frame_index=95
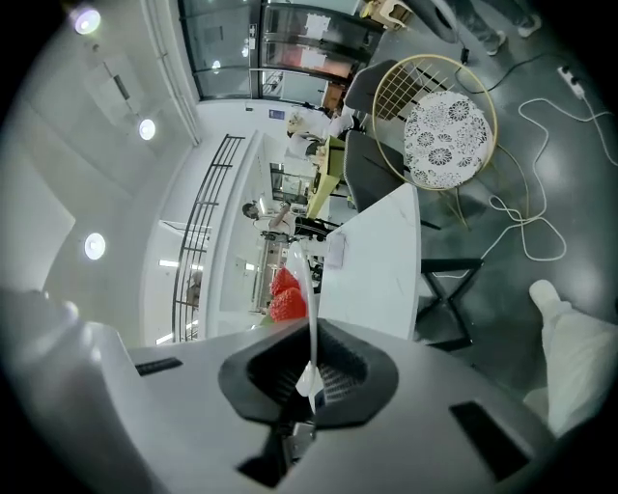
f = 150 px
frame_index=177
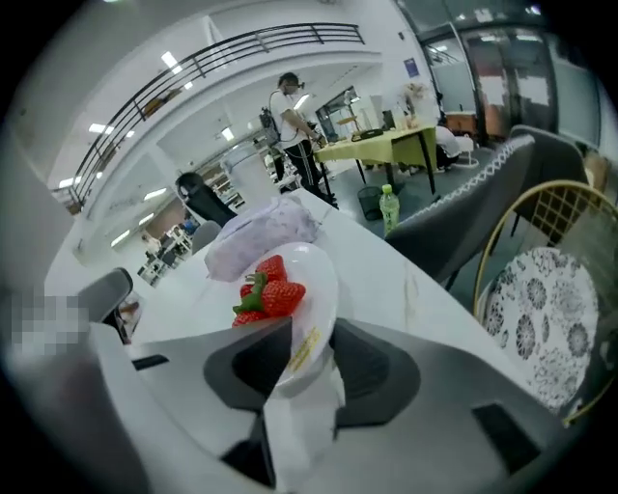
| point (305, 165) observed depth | 5.1 ft |
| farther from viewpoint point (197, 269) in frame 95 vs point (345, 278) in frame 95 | point (197, 269) in frame 95 |
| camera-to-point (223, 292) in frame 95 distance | 10.1 ft |
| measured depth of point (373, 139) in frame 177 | 2.9 ft |
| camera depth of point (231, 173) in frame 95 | 11.3 ft |
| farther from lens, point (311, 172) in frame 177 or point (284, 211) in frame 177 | point (311, 172) in frame 177 |
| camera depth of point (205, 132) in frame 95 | 12.0 ft |
